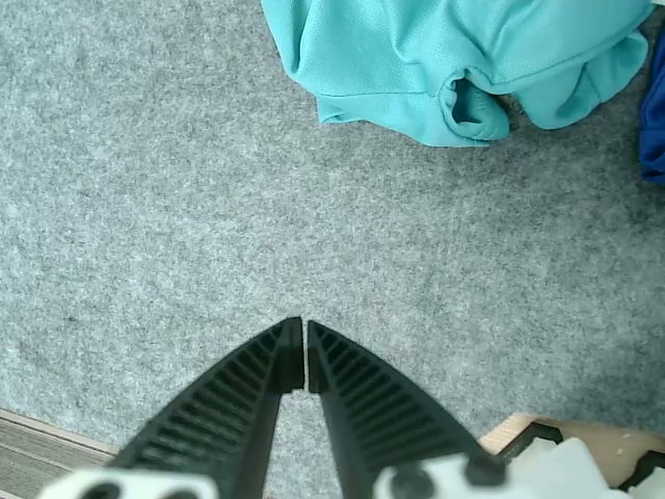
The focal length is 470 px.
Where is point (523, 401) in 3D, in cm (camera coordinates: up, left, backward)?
(-7.5, -9.6, -23.5)

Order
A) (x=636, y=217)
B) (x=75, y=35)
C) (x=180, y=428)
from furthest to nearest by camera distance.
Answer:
1. (x=75, y=35)
2. (x=636, y=217)
3. (x=180, y=428)

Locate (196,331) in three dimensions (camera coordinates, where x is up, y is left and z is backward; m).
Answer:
(-0.048, 0.080, -0.280)

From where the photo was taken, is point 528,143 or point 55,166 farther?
point 55,166

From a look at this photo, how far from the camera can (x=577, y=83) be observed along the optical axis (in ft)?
0.662

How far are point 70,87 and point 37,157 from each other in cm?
4.9

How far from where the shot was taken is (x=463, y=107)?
20.6 cm

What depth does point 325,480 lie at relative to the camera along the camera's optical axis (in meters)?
0.271

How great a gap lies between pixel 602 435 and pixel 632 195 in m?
0.118

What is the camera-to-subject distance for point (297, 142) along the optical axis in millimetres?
251

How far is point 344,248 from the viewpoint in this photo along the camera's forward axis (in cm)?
25.2

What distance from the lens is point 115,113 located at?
27.6 cm

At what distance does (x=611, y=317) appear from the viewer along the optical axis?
22.4 centimetres

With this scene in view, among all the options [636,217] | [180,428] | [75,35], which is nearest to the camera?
[180,428]

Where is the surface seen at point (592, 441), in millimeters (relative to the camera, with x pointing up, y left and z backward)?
(-95, -131, -236)

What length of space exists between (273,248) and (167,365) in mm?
102

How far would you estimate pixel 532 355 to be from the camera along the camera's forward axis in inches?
9.15

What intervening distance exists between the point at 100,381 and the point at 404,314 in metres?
0.200

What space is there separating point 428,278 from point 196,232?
134mm

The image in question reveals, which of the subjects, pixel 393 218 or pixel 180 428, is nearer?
pixel 180 428

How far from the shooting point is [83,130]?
0.927 feet

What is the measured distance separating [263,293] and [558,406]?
0.163 m

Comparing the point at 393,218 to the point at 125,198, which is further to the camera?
the point at 125,198
